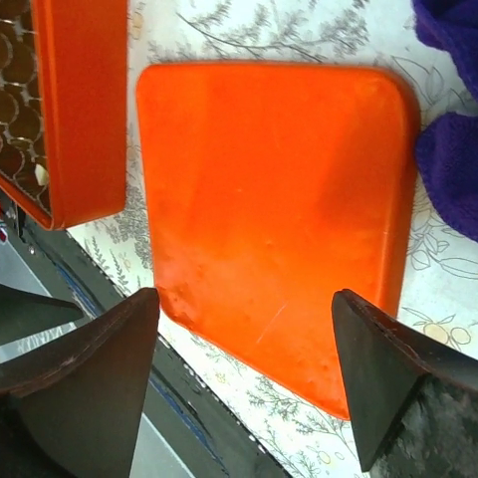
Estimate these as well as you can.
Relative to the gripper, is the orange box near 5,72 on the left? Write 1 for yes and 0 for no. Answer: 1
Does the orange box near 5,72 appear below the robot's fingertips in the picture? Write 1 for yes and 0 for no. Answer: 0
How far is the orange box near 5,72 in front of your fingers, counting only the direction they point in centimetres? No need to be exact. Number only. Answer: 23
